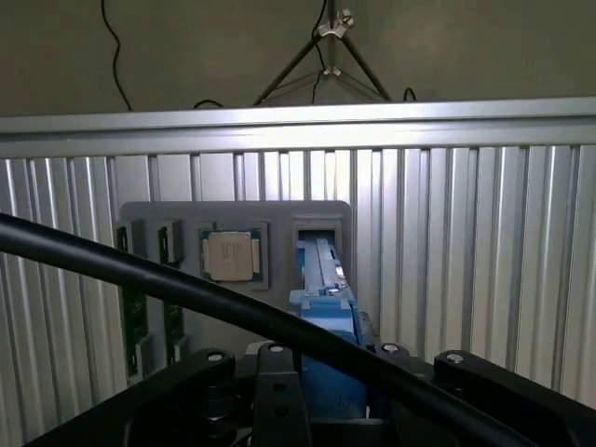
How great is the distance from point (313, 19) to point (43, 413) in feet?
3.813

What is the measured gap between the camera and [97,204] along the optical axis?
0.338 metres

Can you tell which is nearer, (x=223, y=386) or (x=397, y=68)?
(x=223, y=386)

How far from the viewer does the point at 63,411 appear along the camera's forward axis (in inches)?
14.53

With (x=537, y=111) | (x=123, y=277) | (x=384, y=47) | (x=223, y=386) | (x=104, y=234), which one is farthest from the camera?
(x=384, y=47)

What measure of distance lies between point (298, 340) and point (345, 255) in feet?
0.796

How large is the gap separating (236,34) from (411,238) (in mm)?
1066

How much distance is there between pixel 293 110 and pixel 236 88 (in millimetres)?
926

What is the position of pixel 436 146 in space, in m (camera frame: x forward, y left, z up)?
(0.309, -0.117, 0.068)

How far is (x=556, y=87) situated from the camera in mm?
1120

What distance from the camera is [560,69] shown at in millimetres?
1115

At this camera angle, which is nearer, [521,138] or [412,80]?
[521,138]

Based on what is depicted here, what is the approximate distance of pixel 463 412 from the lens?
78 mm

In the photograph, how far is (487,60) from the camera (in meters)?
1.128

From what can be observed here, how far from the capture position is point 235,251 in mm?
312

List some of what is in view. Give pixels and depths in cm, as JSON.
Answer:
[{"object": "tripod", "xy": [331, 32], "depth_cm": 75.7}]

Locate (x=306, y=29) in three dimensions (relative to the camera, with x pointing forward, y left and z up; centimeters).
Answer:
(112.4, -2.8, 61.2)

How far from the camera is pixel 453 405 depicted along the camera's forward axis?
8.0 cm
